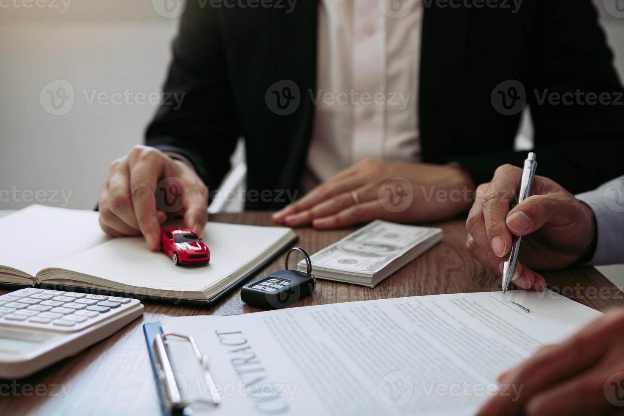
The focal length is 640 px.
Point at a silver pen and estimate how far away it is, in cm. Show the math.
Position in the image: (521, 198)
Edge pixels: (504, 292), (532, 151)
Size in pixels = √((532 − 504)² + (292 − 151)²) = 144 px
True size ≈ 11.9 cm
Depth = focal length × true size ÷ size in pixels = 640 × 11.9 ÷ 144 = 52.9 cm
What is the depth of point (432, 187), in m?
0.740
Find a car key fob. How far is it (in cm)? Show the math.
Position in the image: (280, 286)
Edge pixels: (244, 302), (311, 272)
Size in pixels = √((311 − 244)² + (302 − 272)²) = 73 px
True size ≈ 5.7 cm
Depth = focal length × true size ÷ size in pixels = 640 × 5.7 ÷ 73 = 50.0 cm
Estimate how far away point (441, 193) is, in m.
0.738
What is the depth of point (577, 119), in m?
0.846
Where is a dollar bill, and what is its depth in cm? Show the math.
Position in the image: (370, 247)
Edge pixels: (301, 265), (436, 228)
Size in pixels = √((436 − 301)² + (265 − 228)²) = 140 px
True size ≈ 13.4 cm
Depth = focal length × true size ÷ size in pixels = 640 × 13.4 ÷ 140 = 61.3 cm
